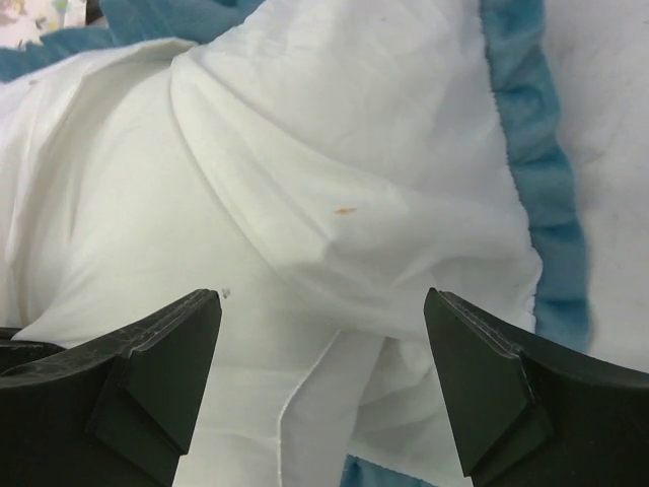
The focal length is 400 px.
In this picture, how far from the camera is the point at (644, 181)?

26.7 cm

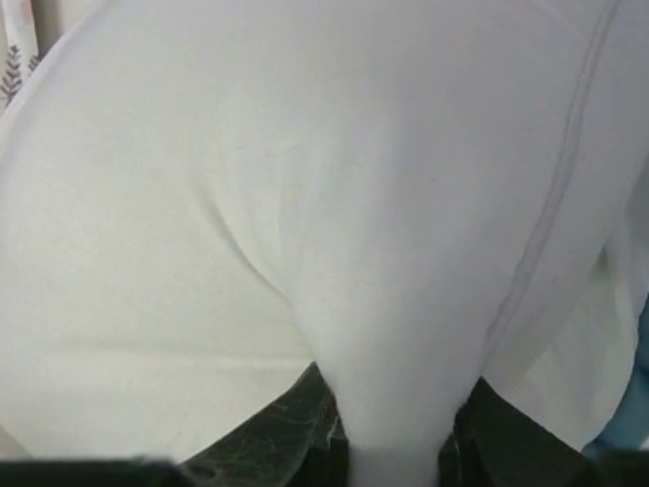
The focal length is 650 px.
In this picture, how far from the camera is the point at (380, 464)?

9.2 cm

